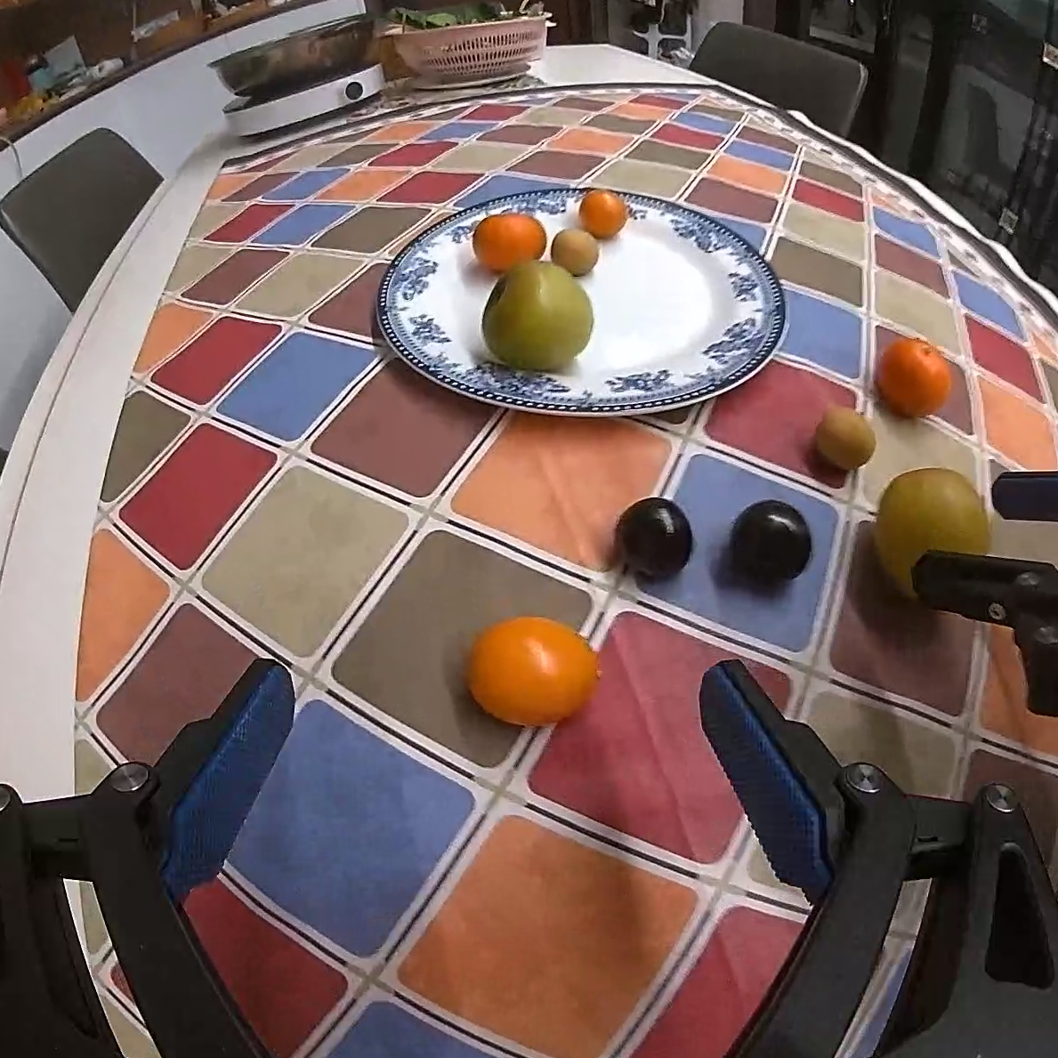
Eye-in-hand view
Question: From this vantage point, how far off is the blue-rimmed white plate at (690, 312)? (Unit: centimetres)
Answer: 25.7 centimetres.

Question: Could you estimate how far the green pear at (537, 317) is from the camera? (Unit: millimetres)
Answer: 207 millimetres.

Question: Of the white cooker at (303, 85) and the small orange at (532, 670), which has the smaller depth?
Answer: The small orange.

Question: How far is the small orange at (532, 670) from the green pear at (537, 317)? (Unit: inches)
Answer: 5.3 inches.

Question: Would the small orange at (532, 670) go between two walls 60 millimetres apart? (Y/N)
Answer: Y.

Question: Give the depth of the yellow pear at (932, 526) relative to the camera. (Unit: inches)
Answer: 5.4 inches.

